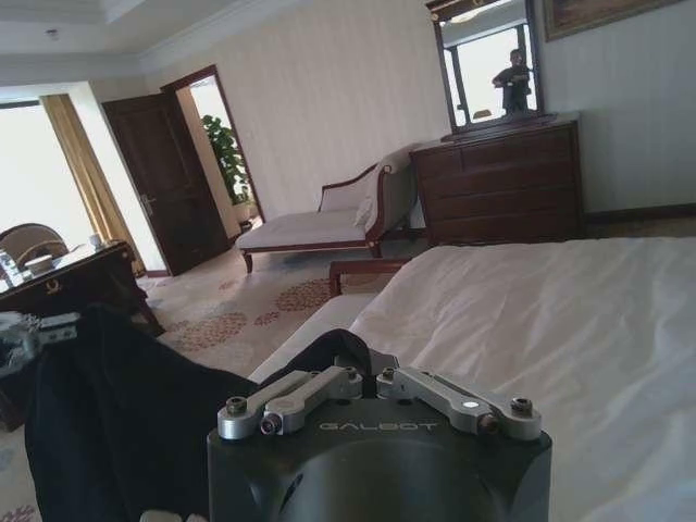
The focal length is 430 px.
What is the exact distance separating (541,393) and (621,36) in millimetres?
2875

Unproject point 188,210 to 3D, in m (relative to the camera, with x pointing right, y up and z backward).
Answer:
(-1.826, 0.640, -5.030)

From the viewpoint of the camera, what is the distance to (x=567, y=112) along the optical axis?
3.037 m

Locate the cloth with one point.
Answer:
(121, 413)

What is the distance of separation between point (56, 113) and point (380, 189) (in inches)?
149.13

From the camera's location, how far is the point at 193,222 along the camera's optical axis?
5086 mm

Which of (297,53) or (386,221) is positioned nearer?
(386,221)

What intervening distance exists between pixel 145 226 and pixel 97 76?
159.1 centimetres

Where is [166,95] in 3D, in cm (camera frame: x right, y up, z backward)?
(-199.0, 191.6, -478.0)

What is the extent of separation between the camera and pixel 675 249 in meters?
1.354

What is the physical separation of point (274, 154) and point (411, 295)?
10.841 ft

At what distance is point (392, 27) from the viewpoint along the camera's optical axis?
337.3cm

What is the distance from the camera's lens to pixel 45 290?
274.2 centimetres

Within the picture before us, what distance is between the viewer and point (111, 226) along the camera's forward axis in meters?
5.028

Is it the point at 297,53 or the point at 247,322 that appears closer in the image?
the point at 247,322

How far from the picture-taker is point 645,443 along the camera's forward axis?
29.63 inches

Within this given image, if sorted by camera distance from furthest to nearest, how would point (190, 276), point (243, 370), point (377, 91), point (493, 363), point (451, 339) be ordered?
point (190, 276)
point (377, 91)
point (243, 370)
point (451, 339)
point (493, 363)

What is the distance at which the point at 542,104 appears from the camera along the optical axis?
10.106 ft
